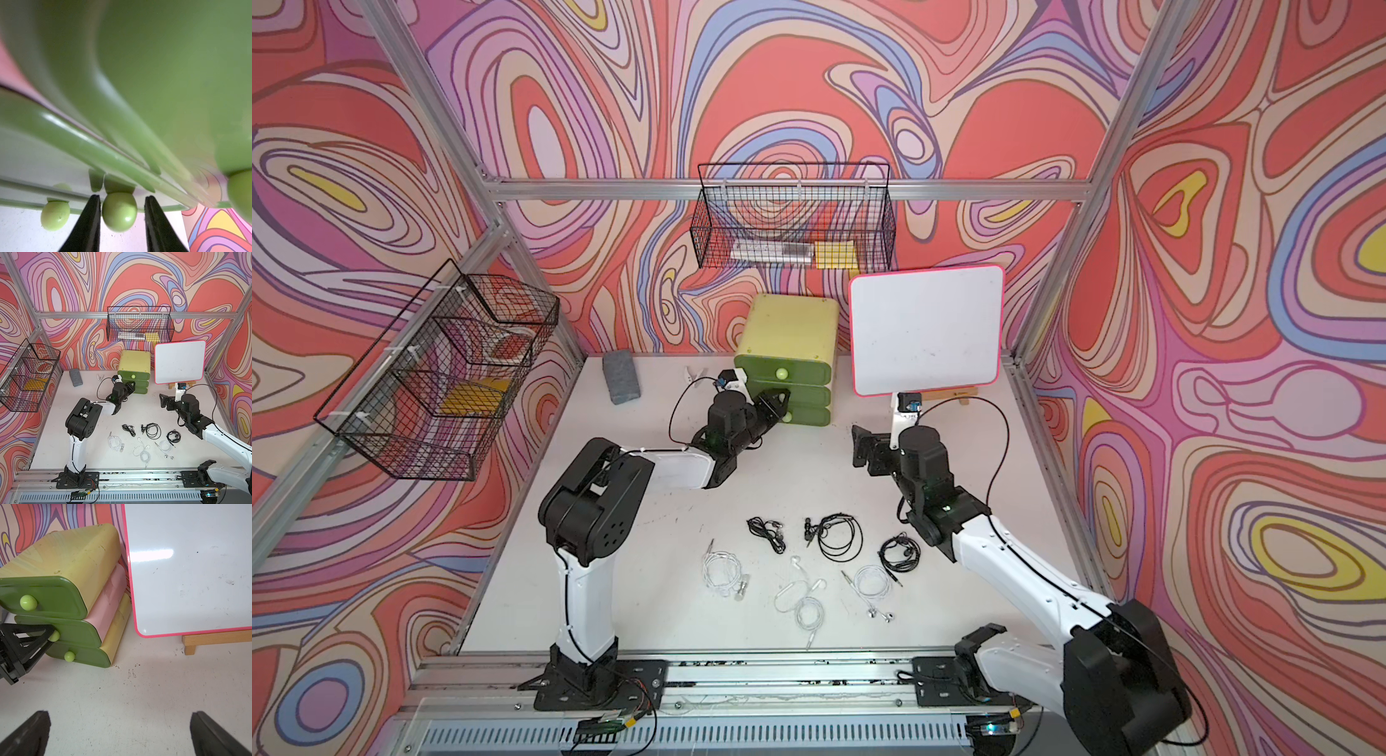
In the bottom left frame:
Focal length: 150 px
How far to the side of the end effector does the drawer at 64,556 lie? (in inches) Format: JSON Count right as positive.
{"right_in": -3.7}
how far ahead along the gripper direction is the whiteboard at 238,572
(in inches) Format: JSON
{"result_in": 9.1}
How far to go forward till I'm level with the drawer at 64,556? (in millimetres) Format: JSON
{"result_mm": 204}
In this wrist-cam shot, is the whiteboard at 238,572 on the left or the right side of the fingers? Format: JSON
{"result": "right"}
